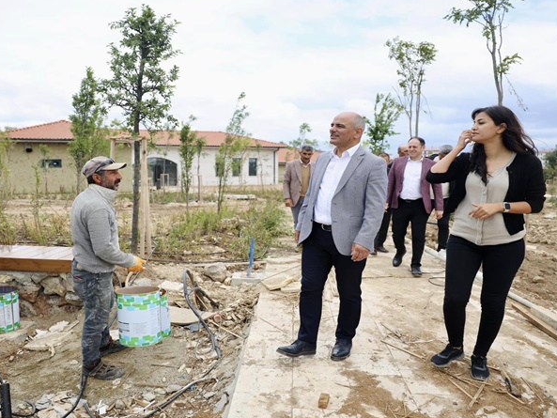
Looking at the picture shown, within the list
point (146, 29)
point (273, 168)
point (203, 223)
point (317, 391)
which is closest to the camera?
point (317, 391)

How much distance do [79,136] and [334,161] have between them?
12.5 m

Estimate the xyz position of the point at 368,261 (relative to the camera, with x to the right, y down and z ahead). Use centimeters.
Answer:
(132, 78, 646)

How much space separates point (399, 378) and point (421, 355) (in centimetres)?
46

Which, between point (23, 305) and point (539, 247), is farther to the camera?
point (539, 247)

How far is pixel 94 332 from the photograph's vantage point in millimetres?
3376

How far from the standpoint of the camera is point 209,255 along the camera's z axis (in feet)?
24.3

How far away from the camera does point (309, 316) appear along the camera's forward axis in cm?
315

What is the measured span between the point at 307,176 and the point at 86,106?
9.85 metres

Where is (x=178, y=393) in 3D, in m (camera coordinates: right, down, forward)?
(-0.75, 1.39, 3.18)

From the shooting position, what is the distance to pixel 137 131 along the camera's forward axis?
22.8 ft

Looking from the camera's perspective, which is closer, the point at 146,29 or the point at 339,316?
the point at 339,316

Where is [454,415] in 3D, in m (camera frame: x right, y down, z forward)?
(0.98, 1.16, 2.49)

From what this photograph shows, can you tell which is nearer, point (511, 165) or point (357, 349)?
point (511, 165)

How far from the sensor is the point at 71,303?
5135 millimetres

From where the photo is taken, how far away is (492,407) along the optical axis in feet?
8.54

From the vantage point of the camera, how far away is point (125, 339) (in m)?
3.77

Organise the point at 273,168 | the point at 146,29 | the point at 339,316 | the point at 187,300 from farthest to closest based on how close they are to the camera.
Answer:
1. the point at 273,168
2. the point at 146,29
3. the point at 187,300
4. the point at 339,316

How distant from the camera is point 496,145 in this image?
285 centimetres

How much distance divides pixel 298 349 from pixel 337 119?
1673 millimetres

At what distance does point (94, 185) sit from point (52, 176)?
24314mm

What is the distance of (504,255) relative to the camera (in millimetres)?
2790

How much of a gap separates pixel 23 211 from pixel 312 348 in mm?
13349
